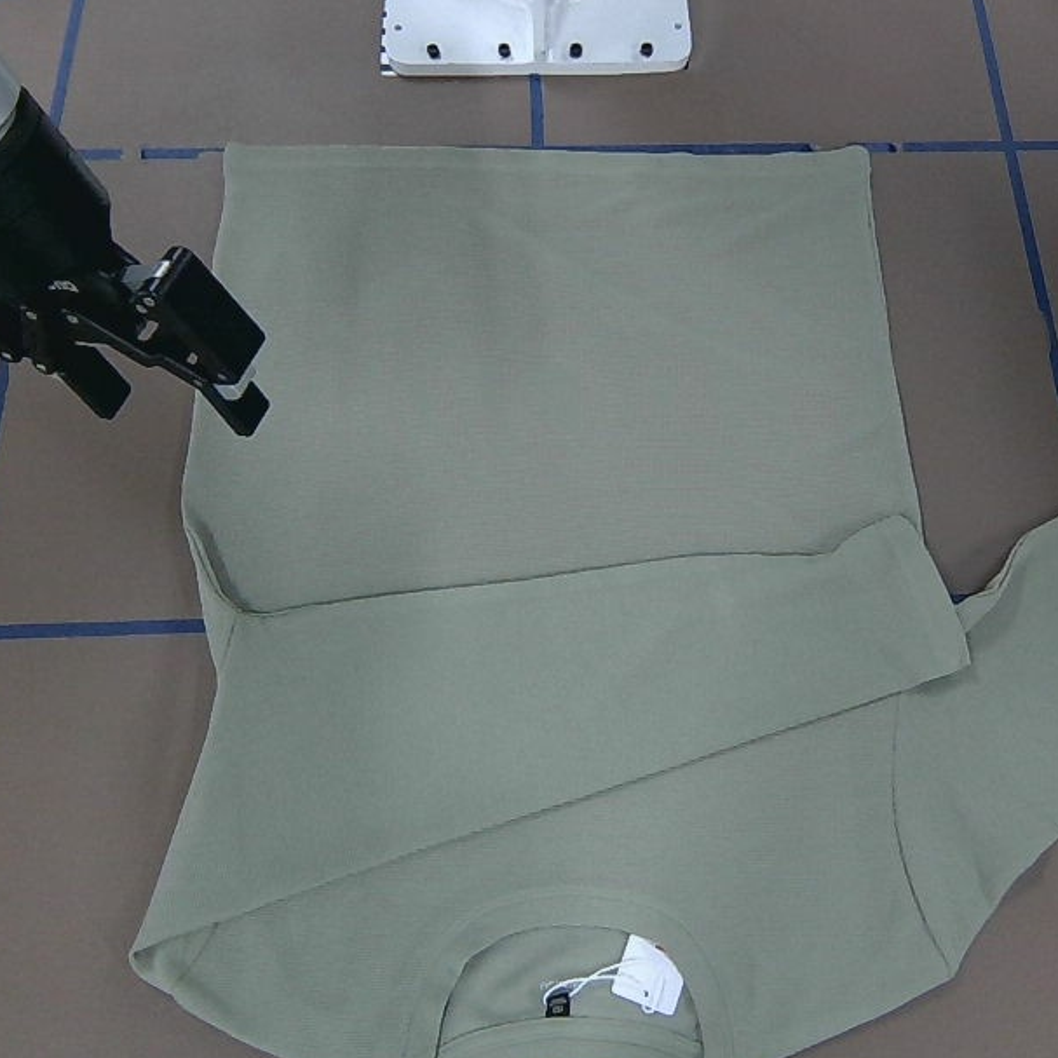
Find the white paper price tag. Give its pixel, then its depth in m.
(647, 976), 0.738 m
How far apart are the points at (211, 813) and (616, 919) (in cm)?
26.2
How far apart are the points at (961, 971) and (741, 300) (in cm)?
49.6
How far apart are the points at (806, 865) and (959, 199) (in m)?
0.56
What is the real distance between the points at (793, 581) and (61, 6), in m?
0.79
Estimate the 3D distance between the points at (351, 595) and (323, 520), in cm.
6.0
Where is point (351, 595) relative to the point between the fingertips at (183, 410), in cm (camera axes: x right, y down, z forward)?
2.9, 11.9, 23.6
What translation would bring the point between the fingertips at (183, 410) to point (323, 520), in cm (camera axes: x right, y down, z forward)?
0.4, 6.8, 25.8
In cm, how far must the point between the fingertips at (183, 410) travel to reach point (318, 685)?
27.0
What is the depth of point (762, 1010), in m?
0.73
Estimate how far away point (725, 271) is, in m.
0.96
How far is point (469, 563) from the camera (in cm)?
84.5
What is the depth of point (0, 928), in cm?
73.4
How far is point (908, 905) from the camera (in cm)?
75.5
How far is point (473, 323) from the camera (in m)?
0.93
